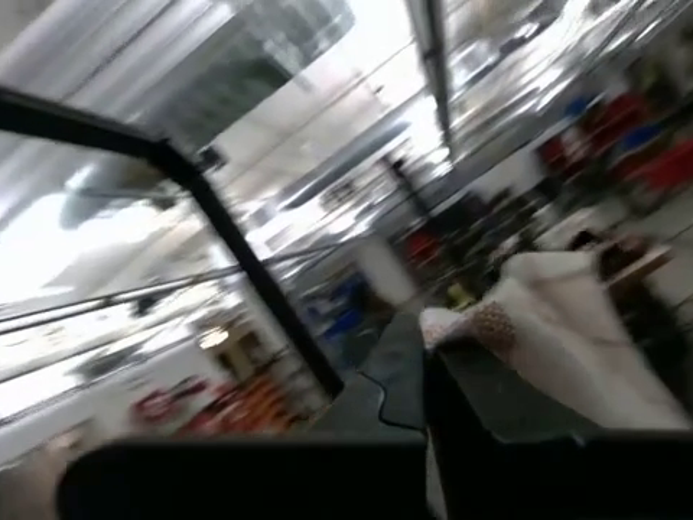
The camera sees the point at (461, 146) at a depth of 4.11 m.
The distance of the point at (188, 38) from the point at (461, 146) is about 2.80 m.
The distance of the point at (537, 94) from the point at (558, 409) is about 4.70 m.
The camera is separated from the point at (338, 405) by 0.06 m.
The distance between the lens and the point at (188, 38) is 1.85 m.
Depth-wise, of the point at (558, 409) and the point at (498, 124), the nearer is the point at (558, 409).
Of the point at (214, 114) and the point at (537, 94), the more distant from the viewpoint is the point at (537, 94).
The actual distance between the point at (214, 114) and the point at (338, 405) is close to 2.53 m.
